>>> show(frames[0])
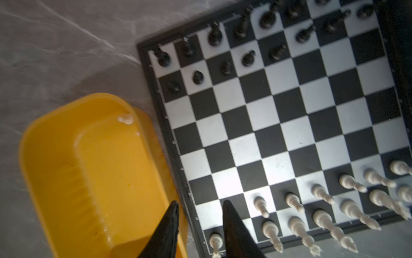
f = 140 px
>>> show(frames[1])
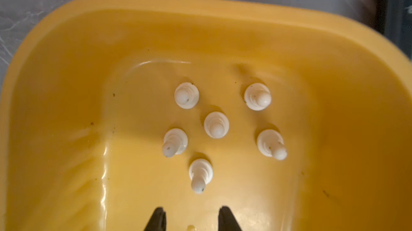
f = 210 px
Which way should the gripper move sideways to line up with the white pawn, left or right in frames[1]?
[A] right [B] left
A
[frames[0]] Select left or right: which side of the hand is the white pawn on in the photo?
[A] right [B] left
A
